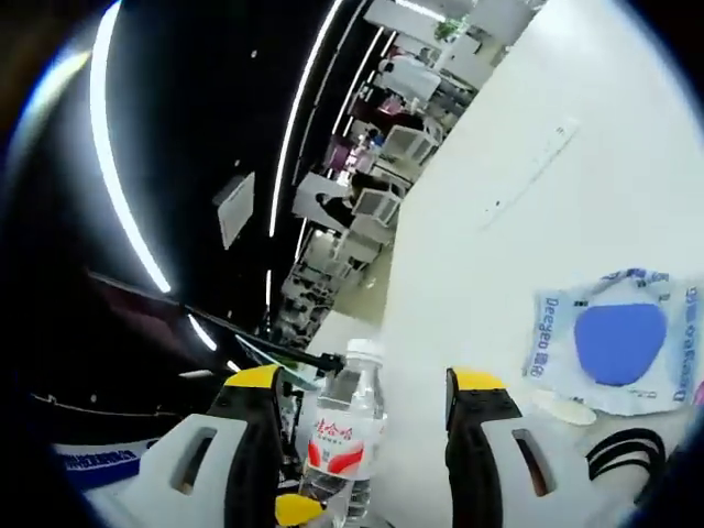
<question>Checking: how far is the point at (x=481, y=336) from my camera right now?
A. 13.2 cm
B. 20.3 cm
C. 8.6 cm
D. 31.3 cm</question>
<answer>D</answer>
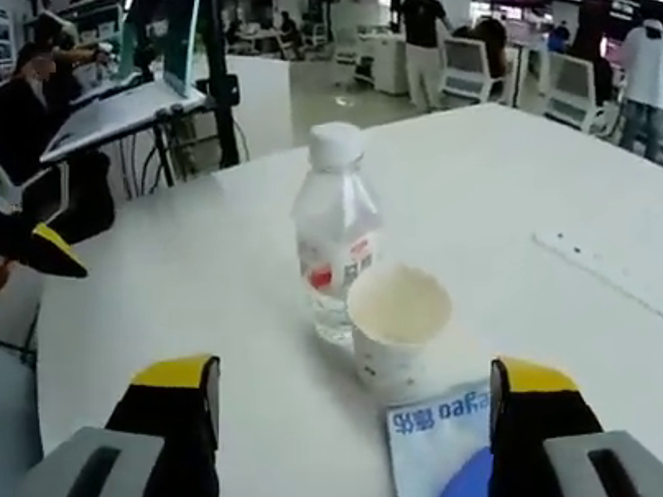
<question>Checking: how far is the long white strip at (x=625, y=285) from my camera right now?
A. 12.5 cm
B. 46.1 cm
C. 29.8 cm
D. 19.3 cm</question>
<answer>C</answer>
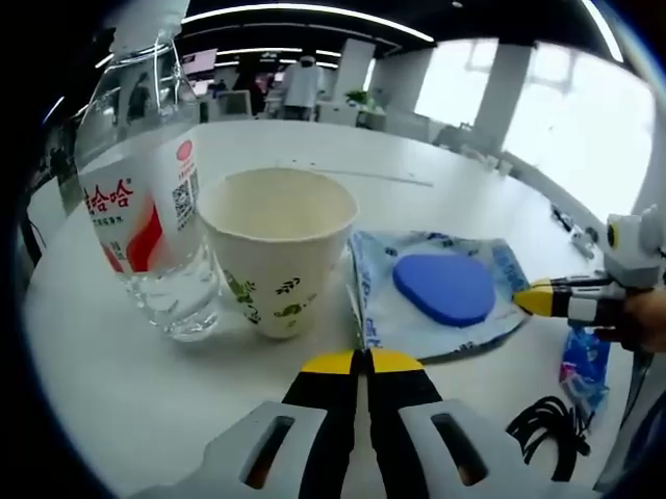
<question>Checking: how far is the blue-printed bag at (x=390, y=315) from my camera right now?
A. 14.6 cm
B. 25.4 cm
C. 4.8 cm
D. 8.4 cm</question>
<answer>A</answer>
